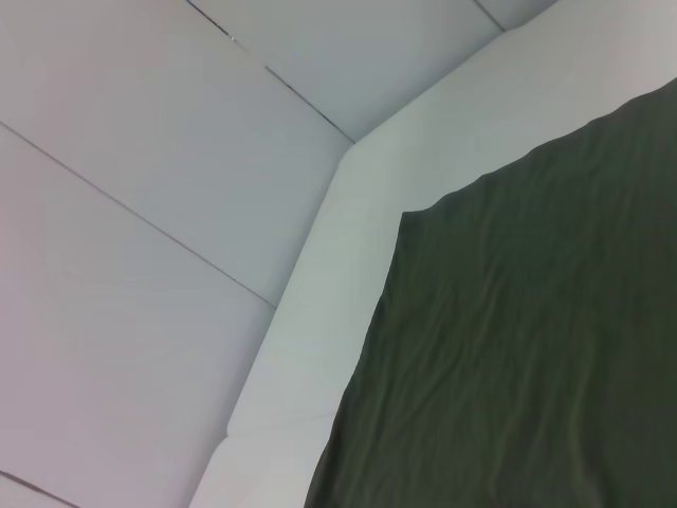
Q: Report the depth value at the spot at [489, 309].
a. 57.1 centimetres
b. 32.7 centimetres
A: a.
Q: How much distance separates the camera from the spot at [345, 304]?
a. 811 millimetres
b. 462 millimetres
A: a.
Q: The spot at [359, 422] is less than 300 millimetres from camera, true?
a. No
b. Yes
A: a.
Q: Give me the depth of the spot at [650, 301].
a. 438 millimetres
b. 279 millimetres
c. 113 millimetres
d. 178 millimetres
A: a.
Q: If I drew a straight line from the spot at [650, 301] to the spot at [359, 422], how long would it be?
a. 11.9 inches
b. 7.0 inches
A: a.
